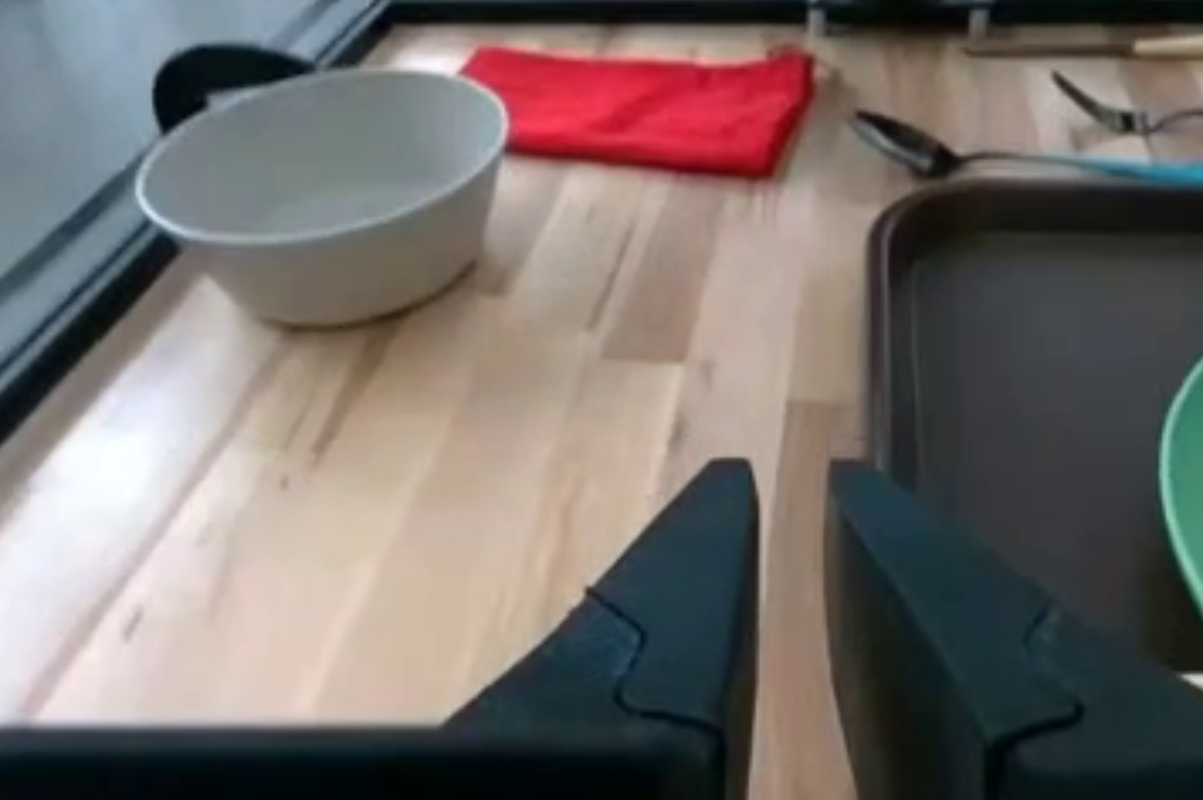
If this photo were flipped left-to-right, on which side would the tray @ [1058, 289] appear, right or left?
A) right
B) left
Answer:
B)
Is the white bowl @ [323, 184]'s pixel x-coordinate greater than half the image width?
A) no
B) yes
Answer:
A)
